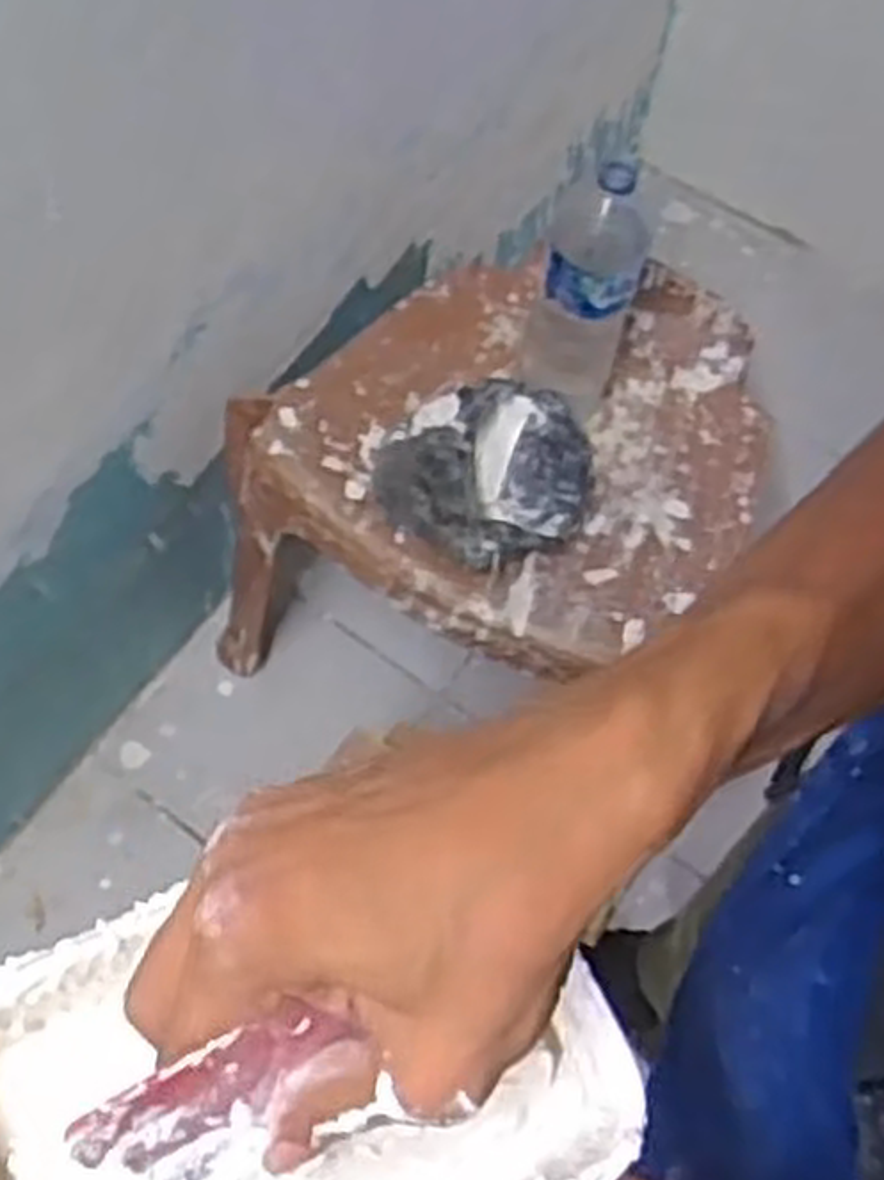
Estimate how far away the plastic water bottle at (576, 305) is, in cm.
120.2
